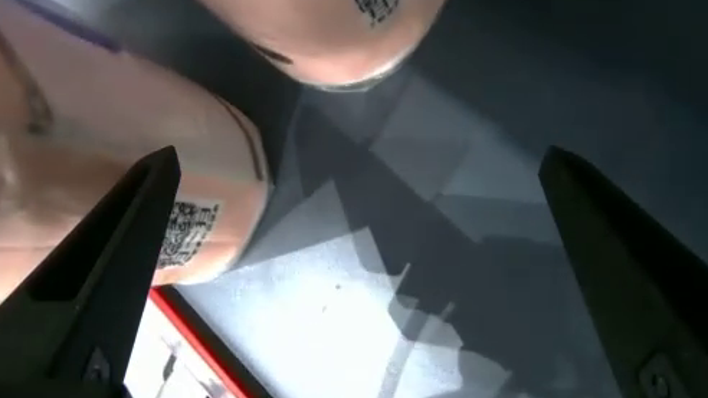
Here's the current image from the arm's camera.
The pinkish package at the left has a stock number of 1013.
### Please give distance of the pack at (6, 137) from the point at (636, 308). Use a full sentence.
The distance separating the pack at (6, 137) and the point at (636, 308) is roughly 12 cm.

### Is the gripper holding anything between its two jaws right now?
No, there is nothing gripped between the jaws.

### How far does the point at (599, 22) lie from the point of view of this shot? Use a full sentence.
The estimated depth of the point at (599, 22) from the camera is 16 cm.

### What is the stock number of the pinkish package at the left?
Stock number 1013

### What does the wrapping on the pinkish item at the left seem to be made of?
Thin, shiny plastic

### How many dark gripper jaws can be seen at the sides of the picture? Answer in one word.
Two

